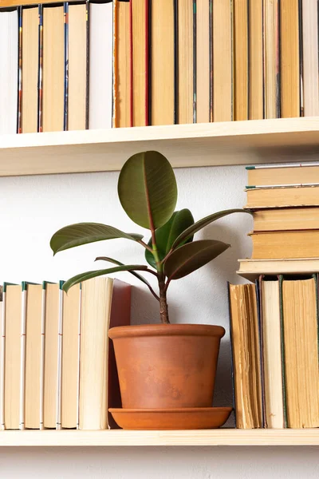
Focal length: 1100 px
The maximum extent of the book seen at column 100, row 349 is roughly 0.7 ft.
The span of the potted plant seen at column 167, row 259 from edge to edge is 0.7 ft.
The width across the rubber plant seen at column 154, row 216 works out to 0.8 ft.
